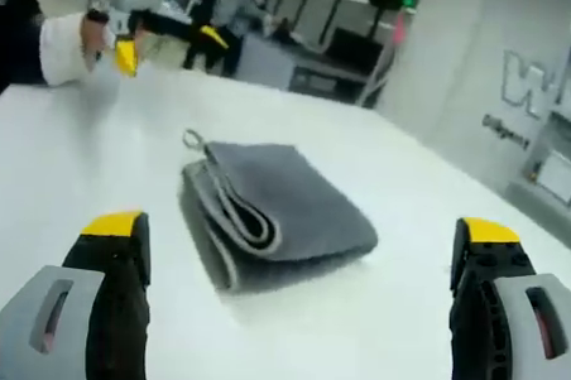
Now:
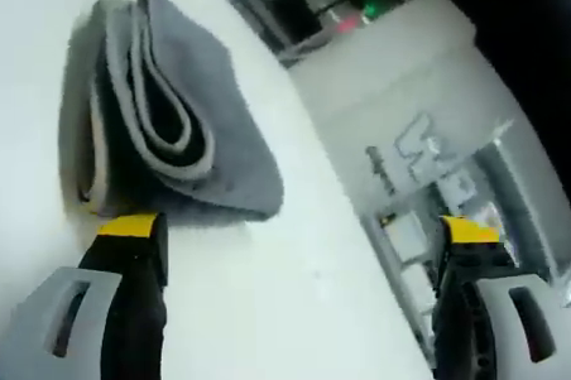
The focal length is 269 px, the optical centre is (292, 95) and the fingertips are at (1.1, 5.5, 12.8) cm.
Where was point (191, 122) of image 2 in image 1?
[265, 220]
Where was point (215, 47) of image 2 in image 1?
[280, 150]
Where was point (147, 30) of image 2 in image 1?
[223, 176]
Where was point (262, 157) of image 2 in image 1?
[340, 207]
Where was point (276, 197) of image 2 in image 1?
[364, 231]
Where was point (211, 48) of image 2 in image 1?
[278, 152]
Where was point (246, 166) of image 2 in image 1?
[328, 221]
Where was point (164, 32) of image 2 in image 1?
[235, 164]
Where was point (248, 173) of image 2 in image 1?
[329, 225]
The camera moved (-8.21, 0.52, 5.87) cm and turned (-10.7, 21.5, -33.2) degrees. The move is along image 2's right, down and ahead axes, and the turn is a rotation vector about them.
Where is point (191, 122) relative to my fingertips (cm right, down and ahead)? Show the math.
Match in image 1: (265, 220)
Lens distortion: small
Corrected for the turn = (265, 220) rotated by (10.7, -21.5, 33.2) degrees = (105, 112)
Parallax in x = 105 - 191 = -86 px
Pixels from centre = 105 - 292 = -187 px
Depth = (focal length × move right - pixels from centre × move ahead) / parallax = (269 × (-8.21) - (-187) × 5.87) / (-86) = (-2208.49 - (-1097.69)) / (-86) = -1110.8 / (-86) = 12.9 cm
Right of the camera ≈ -5.2 cm
Down from the camera ≈ 1.4 cm
Offset = (right, down, depth) - fingertips = (-5.2, 1.4, 12.9) - (1.1, 5.5, 12.8) = (-6.3, -4.1, 0.1) cm
Between the fingers? no
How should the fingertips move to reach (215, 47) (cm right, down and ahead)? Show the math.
Match in image 1: (280, 150)
Lens distortion: small
Corrected for the turn = (280, 150) rotated by (10.7, -21.5, 33.2) degrees = (162, 57)
Parallax in x = 162 - 215 = -53 px
Pixels from centre = 162 - 292 = -130 px
Depth = (focal length × move right - pixels from centre × move ahead) / parallax = (269 × (-8.21) - (-130) × 5.87) / (-53) = (-2208.49 - (-763.1)) / (-53) = -1445.39 / (-53) = 27.3 cm
Right of the camera ≈ -8.3 cm
Down from the camera ≈ -5.2 cm
Offset = (right, down, depth) - fingertips = (-8.3, -5.2, 27.3) - (1.1, 5.5, 12.8) = (-9.4, -10.7, 14.5) cm
Between the fingers? no
